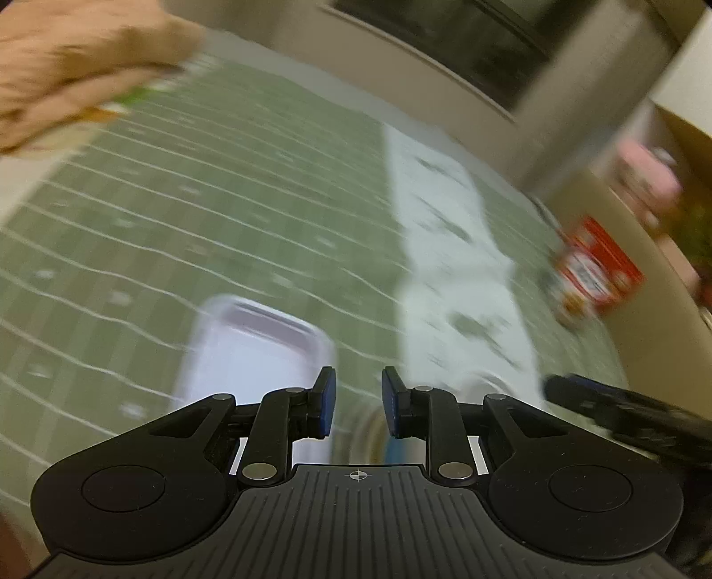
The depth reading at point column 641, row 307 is 75.4 centimeters.
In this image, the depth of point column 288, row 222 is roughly 44.1 centimeters.
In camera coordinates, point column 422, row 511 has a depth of 4.9 centimeters.
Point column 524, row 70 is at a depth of 164.6 centimeters.
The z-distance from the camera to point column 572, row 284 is 70.5 centimeters.
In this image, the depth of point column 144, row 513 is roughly 4.1 centimeters.
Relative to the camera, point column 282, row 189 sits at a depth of 48.1 centimeters.
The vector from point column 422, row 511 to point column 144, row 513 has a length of 5.1 centimeters.
